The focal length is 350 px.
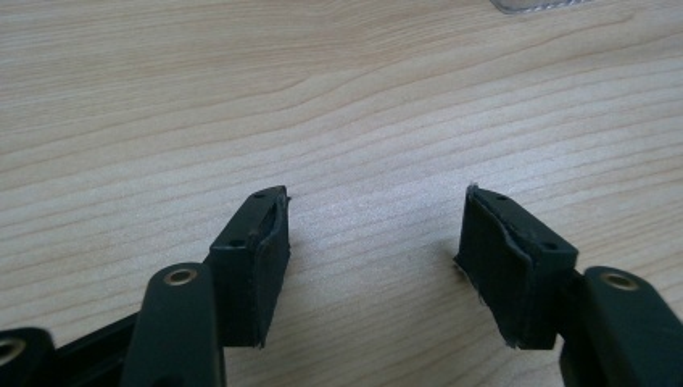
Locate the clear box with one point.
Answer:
(538, 4)

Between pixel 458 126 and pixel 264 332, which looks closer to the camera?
pixel 264 332

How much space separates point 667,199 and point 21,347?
0.176m

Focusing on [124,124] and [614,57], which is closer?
[124,124]

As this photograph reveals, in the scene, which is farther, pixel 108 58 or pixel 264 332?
pixel 108 58

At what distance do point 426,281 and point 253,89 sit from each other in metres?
0.097

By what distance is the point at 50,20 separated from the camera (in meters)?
0.155

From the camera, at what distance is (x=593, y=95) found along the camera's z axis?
140 mm

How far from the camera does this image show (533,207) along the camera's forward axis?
11.8 cm

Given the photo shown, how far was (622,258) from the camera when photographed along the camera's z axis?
0.363 ft

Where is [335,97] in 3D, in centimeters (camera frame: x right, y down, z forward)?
(-0.2, -3.8, 13.8)

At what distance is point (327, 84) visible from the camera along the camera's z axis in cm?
14.1

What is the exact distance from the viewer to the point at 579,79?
5.68 inches

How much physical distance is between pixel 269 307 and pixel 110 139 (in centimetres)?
9.5

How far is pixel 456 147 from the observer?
0.420 ft

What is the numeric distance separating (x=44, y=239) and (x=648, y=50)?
24.6cm

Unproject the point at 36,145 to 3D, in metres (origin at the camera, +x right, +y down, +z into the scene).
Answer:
(-0.110, -0.017, 0.125)

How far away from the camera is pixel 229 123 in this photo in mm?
131
